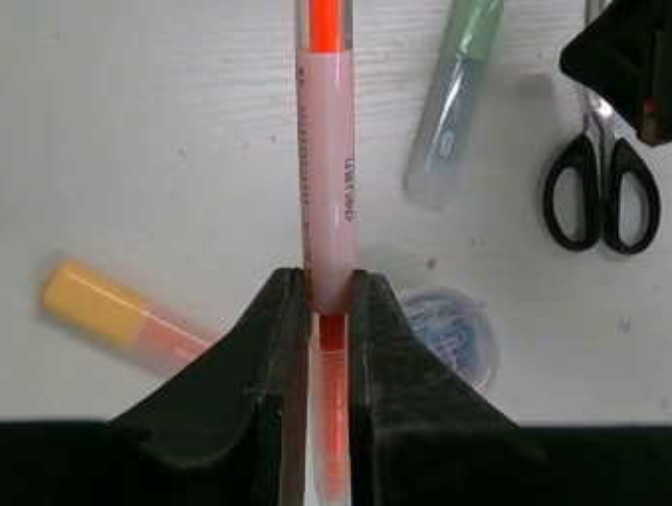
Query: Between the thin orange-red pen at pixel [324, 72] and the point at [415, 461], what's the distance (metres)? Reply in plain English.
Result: The distance of the thin orange-red pen at pixel [324, 72] from the point at [415, 461] is about 0.102 metres.
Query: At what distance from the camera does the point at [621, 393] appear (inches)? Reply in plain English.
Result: The point at [621, 393] sits 15.6 inches from the camera.
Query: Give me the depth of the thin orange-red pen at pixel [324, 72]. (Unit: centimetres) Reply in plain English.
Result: The distance from the camera to the thin orange-red pen at pixel [324, 72] is 12.8 centimetres.
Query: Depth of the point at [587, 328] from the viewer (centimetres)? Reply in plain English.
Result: From where the picture was taken, the point at [587, 328] is about 39.5 centimetres away.
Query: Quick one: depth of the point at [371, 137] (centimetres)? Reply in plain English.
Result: The distance from the camera to the point at [371, 137] is 38.3 centimetres.
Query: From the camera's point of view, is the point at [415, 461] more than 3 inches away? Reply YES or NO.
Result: NO
